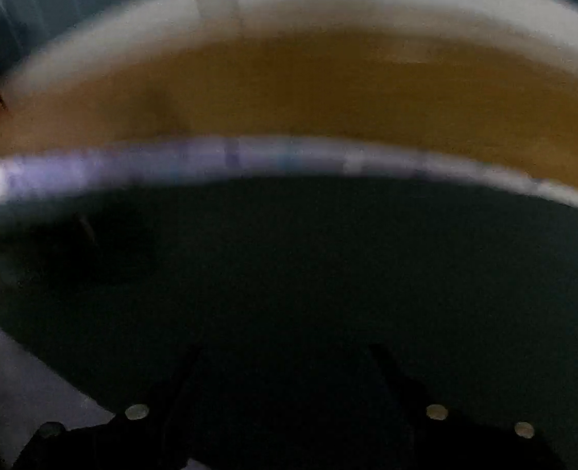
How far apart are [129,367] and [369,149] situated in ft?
0.656

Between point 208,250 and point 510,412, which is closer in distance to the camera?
point 510,412

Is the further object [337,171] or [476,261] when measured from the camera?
[337,171]

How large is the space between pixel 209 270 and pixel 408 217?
114 mm

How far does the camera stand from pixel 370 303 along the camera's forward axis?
0.142 m

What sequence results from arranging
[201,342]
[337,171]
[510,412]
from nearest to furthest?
[510,412]
[201,342]
[337,171]

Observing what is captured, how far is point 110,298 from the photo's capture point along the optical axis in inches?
6.66

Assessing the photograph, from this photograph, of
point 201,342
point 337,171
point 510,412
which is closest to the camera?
point 510,412

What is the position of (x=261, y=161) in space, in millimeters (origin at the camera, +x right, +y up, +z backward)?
(-19, 52, -219)

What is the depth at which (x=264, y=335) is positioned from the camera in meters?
0.141

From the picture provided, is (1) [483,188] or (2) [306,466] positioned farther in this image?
(1) [483,188]

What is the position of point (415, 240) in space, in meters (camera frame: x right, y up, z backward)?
(0.067, -0.002, -0.159)

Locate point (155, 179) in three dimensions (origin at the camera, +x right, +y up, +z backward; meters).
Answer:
(-0.104, 0.046, -0.233)

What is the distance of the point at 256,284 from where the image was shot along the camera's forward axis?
0.522 feet

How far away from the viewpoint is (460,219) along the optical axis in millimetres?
163

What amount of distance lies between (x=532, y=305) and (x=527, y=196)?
82mm

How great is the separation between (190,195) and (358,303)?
5.31 inches

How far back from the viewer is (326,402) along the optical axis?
11.7 centimetres

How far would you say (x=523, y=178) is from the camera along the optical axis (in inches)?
6.65

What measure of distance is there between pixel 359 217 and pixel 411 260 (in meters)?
0.039

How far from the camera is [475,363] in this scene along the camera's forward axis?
0.375ft

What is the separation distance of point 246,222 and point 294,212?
2.9cm

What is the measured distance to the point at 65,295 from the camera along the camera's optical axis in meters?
0.177
